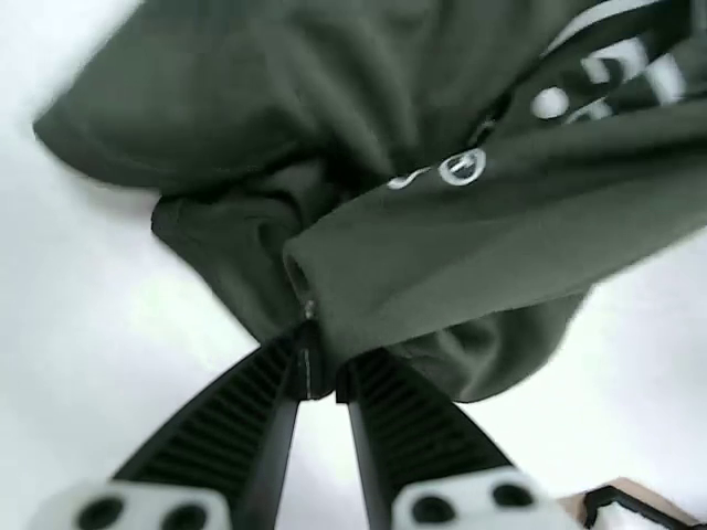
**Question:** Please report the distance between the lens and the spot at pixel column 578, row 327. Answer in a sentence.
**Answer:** The spot at pixel column 578, row 327 sits 22.3 centimeters from the camera.

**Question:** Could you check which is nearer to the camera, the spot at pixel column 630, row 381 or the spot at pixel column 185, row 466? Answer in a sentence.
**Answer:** Of the spot at pixel column 630, row 381 and the spot at pixel column 185, row 466, the lower depth value goes to the spot at pixel column 185, row 466.

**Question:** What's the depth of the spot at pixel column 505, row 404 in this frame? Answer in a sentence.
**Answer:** The estimated depth of the spot at pixel column 505, row 404 from the camera is 24.0 centimeters.

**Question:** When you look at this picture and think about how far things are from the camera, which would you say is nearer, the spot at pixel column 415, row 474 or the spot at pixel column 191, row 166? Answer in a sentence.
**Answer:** Looking at the spot at pixel column 415, row 474 and the spot at pixel column 191, row 166, the camera sits closer to the spot at pixel column 415, row 474.

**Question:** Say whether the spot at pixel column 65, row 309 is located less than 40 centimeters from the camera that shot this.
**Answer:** yes

